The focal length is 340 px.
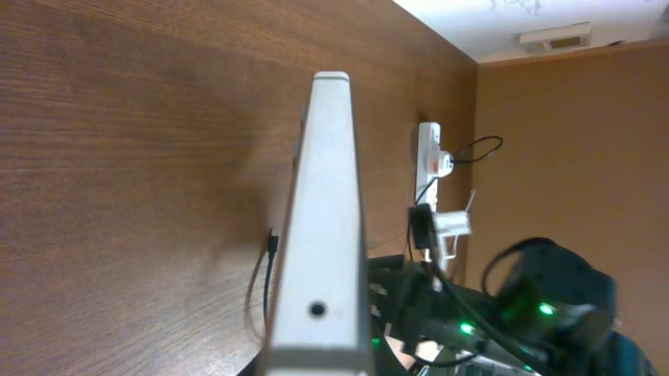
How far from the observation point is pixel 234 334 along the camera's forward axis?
6.6 cm

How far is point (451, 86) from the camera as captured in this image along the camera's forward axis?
2.664 ft

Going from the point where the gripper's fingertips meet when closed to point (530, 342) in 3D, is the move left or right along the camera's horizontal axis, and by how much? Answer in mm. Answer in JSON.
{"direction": "right", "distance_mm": 160}

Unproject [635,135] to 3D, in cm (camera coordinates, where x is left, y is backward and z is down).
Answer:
(-69.6, -77.9, -12.4)

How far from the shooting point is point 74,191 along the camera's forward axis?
0.23m

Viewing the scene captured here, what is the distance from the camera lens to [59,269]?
0.748ft

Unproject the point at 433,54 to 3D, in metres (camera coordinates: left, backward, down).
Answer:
(-0.205, -0.707, -0.280)

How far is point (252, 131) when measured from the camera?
1.144 ft

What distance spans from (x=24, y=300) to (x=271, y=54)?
290 mm

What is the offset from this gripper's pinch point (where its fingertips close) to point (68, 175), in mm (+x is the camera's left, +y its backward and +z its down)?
(180, -133, -42)

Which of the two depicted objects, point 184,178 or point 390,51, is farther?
point 390,51

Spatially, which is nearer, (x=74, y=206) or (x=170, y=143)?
(x=74, y=206)

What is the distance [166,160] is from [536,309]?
1.019 ft

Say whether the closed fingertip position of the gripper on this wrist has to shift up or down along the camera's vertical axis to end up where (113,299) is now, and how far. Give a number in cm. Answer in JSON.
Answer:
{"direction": "down", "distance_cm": 5.1}

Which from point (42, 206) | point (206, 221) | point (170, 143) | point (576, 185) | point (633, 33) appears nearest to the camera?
point (42, 206)

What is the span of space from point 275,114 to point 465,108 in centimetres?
70.1

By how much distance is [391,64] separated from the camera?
568 millimetres

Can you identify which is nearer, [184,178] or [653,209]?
[184,178]

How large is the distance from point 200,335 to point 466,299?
251 millimetres

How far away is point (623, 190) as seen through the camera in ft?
2.61

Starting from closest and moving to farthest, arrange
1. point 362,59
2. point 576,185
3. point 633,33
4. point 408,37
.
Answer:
point 362,59, point 408,37, point 633,33, point 576,185

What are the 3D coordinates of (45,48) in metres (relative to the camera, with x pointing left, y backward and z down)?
(0.184, -0.213, -0.089)

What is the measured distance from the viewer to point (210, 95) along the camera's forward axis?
308 millimetres

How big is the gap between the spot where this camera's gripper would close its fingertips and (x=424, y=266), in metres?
0.26

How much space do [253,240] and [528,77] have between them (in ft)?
2.96

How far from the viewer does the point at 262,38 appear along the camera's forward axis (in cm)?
35.0

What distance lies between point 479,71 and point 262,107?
2.765 feet
